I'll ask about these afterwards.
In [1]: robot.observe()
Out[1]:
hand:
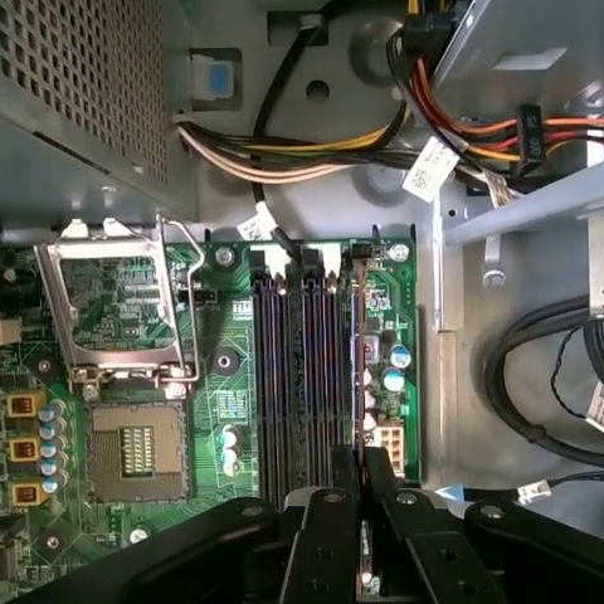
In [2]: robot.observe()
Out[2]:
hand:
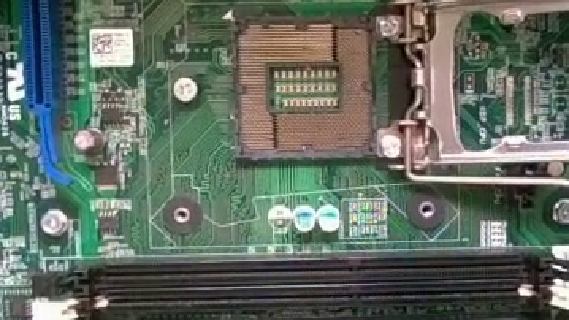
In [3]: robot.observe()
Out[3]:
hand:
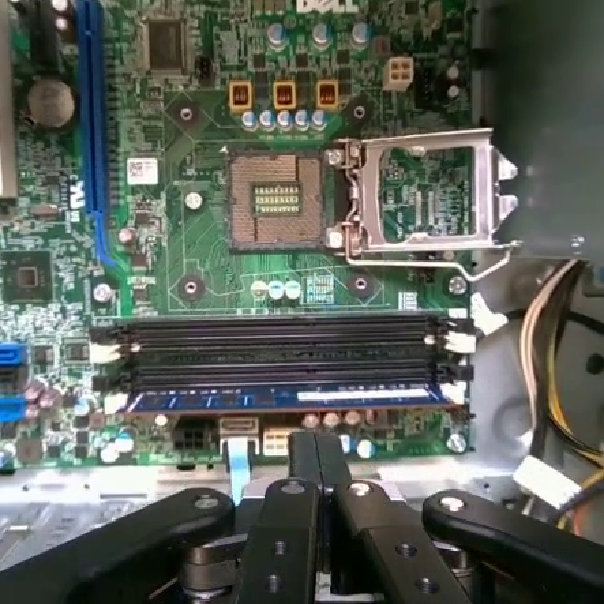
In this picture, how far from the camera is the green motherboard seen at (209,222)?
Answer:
The green motherboard seen at (209,222) lies at roughly 23.7 cm from the camera.
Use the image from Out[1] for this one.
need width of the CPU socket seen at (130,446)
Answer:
Width-wise, the CPU socket seen at (130,446) comes in at 4.1 cm.
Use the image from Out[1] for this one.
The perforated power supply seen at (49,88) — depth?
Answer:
The perforated power supply seen at (49,88) appears at a camera distance of 9.5 cm.
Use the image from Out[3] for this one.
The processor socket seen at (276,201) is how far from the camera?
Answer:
Along the camera's viewing axis, the processor socket seen at (276,201) is 23.6 cm out.
